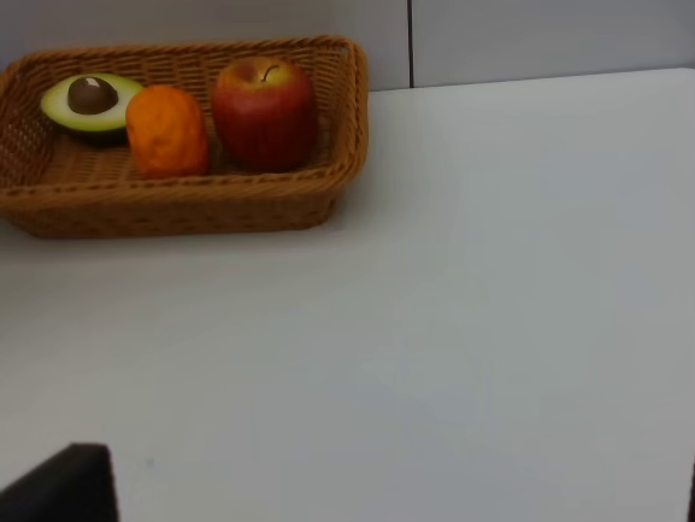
Operator check: the light woven basket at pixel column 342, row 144 left or right of TCP?
Answer: Left
Tell me the along-axis distance from the gripper's tips to the light woven basket. Give it in cm.
Answer: 44.3 centimetres
